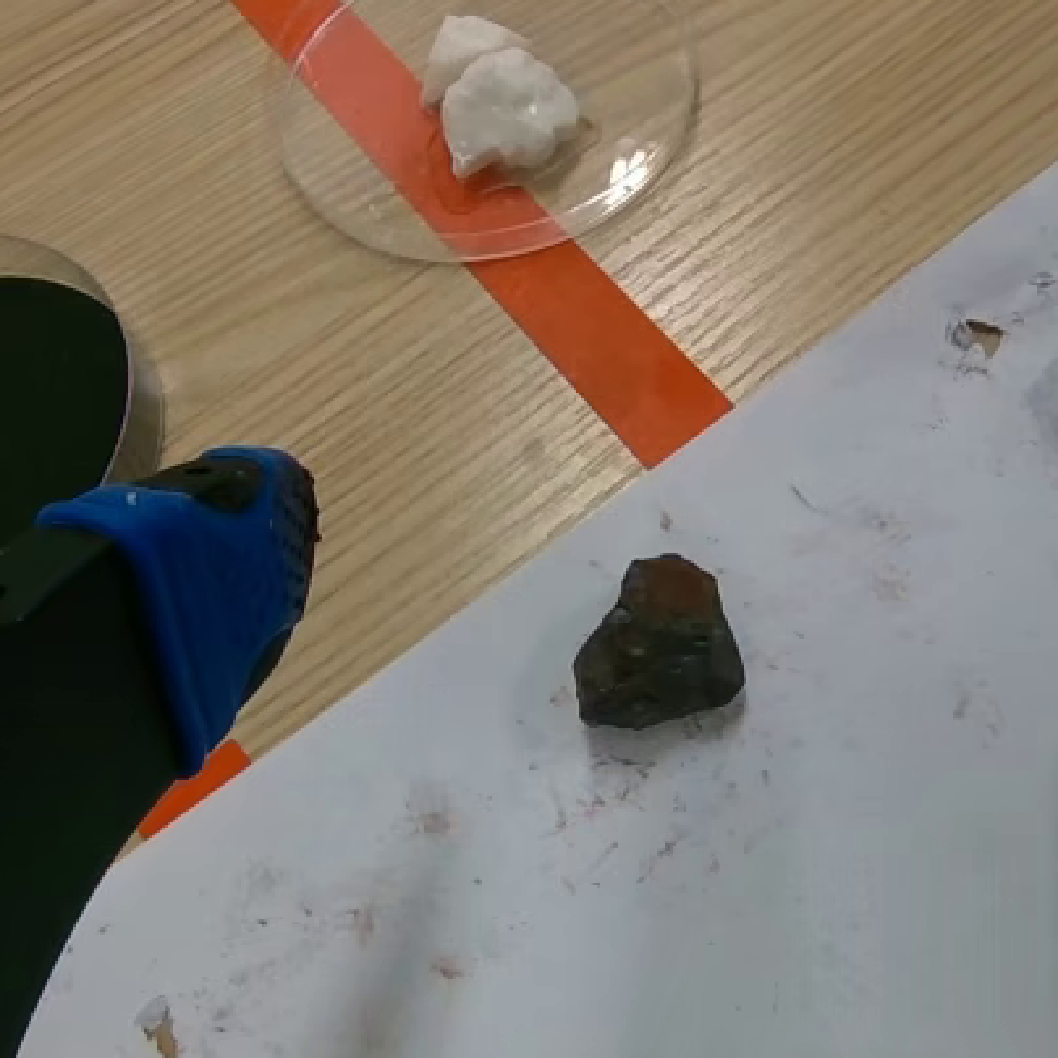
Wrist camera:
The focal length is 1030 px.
The dark grey mineral at (661, 661) is approximately 0.023 metres in width.
Straight-line distance, the white paper sheet at (951, 870) to the dark grey mineral at (661, 661): 0.053 metres.
